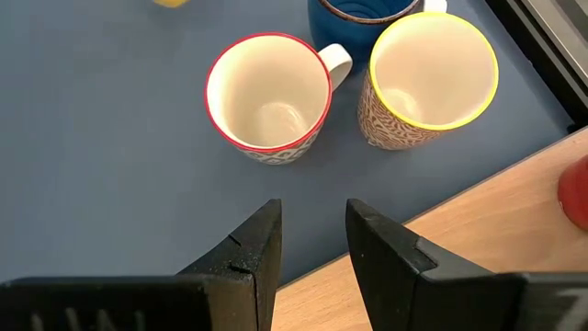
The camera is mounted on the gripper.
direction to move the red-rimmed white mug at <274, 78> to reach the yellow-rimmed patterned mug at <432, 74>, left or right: right
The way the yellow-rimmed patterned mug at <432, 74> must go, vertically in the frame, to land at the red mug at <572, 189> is down.
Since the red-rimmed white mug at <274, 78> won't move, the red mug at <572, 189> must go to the left in the image to meet it.
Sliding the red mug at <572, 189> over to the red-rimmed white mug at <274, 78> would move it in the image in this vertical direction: up.
